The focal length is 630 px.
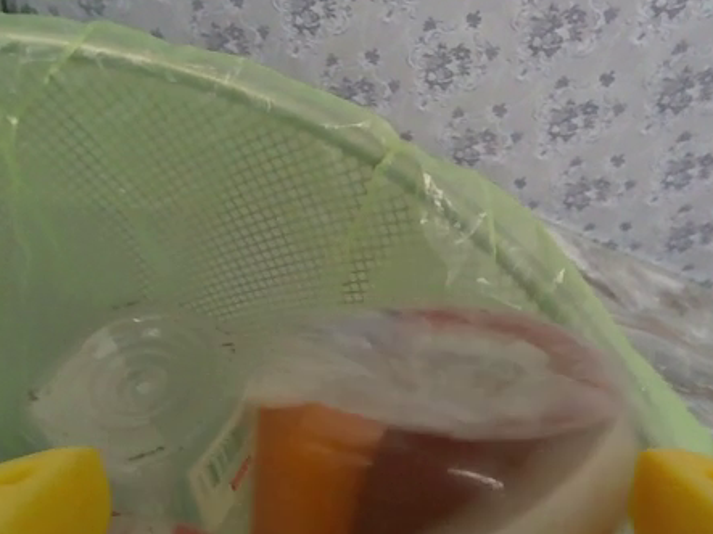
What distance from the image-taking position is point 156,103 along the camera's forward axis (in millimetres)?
153

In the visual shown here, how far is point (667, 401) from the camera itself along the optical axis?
5.48 inches

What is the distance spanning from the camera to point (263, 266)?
18.6cm

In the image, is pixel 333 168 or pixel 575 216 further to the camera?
pixel 575 216

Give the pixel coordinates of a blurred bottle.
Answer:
(448, 439)

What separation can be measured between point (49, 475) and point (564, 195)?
56.7cm

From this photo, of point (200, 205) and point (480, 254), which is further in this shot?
point (200, 205)

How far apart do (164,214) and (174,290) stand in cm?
2.8

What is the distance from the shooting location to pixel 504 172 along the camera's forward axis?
22.84 inches

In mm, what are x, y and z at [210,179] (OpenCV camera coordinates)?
(-39, -23, 168)

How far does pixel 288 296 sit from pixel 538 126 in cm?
40.6

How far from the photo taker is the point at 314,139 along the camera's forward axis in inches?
6.07

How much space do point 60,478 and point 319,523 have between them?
3.5 cm

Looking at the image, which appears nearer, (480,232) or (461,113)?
(480,232)

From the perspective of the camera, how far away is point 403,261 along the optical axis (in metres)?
0.16

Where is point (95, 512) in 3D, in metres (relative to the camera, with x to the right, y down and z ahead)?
(-0.038, 0.036, 0.092)

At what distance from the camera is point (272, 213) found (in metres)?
0.17

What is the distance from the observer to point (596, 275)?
1.895ft
